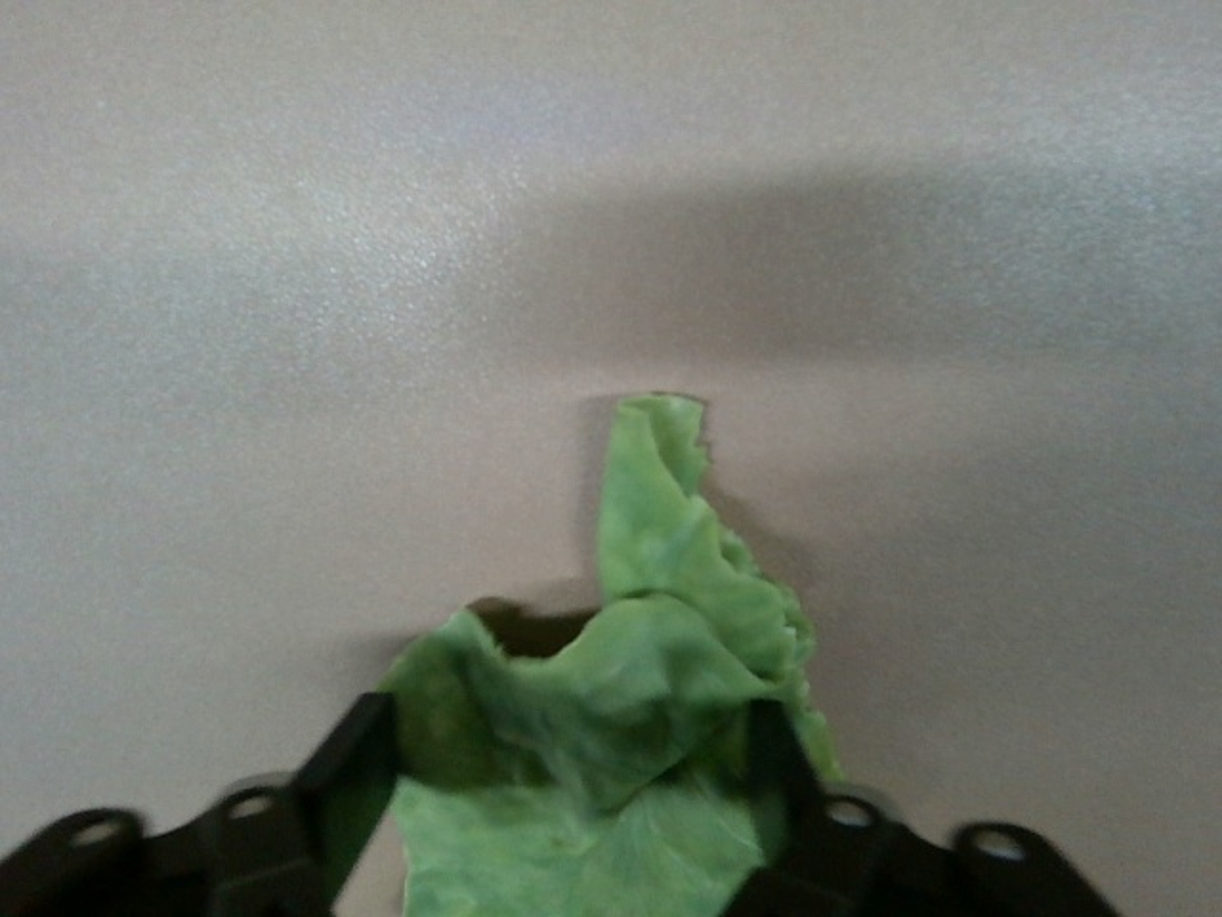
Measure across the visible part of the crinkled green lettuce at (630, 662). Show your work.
Physical span: about 8.5 cm
Edges: (395, 696), (811, 637)
Span in the image = sqrt((811 - 395)^2 + (696 - 637)^2) = 420 px
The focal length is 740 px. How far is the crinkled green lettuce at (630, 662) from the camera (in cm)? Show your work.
Distance from the camera = focal length * physical span / span in the image = 740 * 8.5 / 420 = 15.0 cm
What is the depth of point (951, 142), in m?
0.13
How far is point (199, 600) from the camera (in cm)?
15.9
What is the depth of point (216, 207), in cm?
13.7
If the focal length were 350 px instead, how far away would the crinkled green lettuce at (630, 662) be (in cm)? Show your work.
Distance from the camera = focal length * physical span / span in the image = 350 * 8.5 / 420 = 7.1 cm
